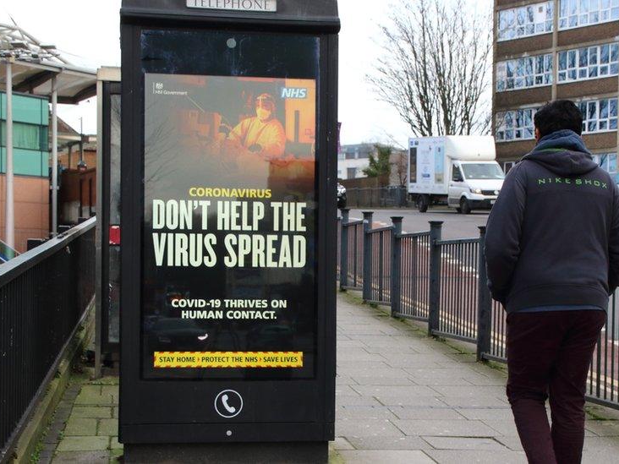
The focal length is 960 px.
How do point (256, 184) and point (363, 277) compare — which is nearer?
point (256, 184)

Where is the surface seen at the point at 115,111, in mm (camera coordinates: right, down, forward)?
(-1501, -929, 7456)

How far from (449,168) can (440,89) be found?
22.2 metres

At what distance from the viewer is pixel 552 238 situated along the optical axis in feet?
14.3

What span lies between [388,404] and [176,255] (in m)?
2.69

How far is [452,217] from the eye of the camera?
33.0m

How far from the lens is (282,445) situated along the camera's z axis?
504 centimetres

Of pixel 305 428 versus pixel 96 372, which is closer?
pixel 305 428

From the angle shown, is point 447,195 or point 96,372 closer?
point 96,372

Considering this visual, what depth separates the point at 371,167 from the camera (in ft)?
254

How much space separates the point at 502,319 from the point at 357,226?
5.85 m

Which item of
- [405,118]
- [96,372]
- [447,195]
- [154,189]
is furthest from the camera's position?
[405,118]

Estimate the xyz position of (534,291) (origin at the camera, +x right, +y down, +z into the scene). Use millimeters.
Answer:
(1024, 269, 4336)

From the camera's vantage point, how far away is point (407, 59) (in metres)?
59.8

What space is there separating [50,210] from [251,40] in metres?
45.7

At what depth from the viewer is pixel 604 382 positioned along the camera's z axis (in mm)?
6799

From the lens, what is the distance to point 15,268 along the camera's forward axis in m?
4.86

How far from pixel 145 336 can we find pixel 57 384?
1883 millimetres

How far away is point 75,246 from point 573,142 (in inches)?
194

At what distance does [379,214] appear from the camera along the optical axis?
3782 centimetres

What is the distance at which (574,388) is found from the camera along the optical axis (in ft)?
14.5

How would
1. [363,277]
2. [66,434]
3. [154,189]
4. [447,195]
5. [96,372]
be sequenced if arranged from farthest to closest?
[447,195], [363,277], [96,372], [66,434], [154,189]

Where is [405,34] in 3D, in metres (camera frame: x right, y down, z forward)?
(5.98, -12.32, 59.59)
